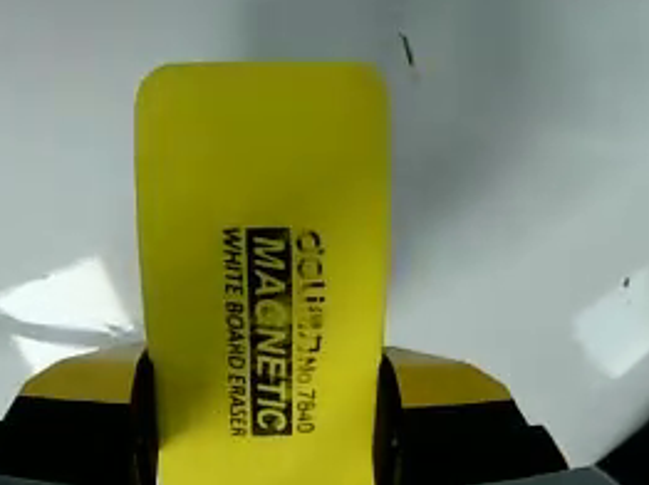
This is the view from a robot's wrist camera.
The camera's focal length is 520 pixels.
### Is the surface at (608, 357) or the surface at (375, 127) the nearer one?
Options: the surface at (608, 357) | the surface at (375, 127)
the surface at (375, 127)

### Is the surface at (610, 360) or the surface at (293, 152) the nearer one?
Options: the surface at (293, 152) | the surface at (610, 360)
the surface at (293, 152)

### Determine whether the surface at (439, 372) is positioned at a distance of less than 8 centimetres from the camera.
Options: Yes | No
No

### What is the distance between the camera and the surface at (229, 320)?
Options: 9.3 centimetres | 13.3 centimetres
9.3 centimetres

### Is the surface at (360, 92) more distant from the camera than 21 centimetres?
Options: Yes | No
No

